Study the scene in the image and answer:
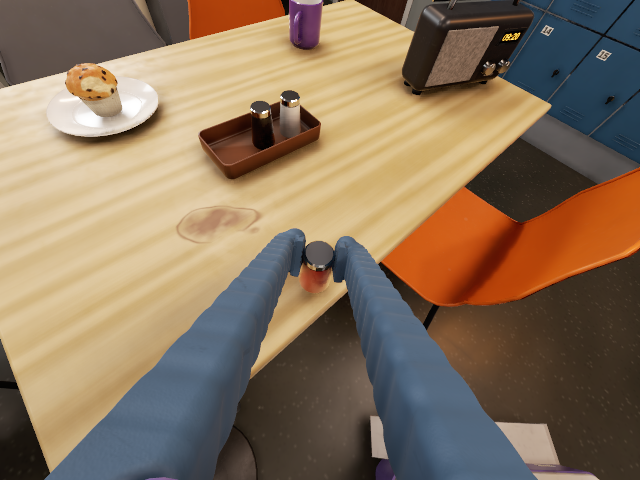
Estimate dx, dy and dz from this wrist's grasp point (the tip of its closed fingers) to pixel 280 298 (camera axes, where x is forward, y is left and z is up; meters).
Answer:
(0.053, 0.051, -0.061)

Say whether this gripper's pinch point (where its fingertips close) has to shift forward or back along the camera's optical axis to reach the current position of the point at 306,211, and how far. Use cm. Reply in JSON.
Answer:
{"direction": "forward", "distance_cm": 13.1}

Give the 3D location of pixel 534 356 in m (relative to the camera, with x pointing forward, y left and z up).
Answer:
(1.092, -0.870, -0.472)

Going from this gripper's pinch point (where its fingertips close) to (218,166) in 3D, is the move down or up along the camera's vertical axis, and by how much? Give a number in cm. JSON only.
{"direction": "up", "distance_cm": 13.9}

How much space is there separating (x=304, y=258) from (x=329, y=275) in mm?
44

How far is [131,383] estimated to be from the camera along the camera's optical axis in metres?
0.291

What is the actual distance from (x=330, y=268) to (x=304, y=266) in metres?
0.029

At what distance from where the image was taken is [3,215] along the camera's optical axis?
14.88 inches

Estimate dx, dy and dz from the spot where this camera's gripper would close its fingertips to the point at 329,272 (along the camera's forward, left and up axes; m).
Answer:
(0.007, -0.012, -0.021)

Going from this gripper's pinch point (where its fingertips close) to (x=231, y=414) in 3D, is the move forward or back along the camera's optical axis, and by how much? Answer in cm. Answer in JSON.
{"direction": "back", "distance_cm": 21.7}

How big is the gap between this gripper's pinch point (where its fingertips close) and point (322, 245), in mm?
12

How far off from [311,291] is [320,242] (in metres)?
0.073

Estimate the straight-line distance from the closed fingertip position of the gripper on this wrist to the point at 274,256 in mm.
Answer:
105

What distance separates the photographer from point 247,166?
44.6cm

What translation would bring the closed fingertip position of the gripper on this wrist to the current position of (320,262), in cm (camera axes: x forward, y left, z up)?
(-1.7, -0.2, -0.8)

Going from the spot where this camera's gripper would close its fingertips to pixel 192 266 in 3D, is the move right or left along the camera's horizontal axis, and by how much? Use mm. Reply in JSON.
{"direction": "left", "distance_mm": 172}

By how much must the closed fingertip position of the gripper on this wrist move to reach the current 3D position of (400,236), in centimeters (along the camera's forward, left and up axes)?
(12.4, -12.9, 2.2)

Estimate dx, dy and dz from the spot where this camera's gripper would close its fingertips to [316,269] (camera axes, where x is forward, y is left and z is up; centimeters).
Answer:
(-1.4, 0.3, -1.5)

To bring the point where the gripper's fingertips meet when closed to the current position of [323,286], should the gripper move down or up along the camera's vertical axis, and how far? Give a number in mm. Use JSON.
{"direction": "down", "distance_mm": 41}

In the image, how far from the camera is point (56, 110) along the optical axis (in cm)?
47.6
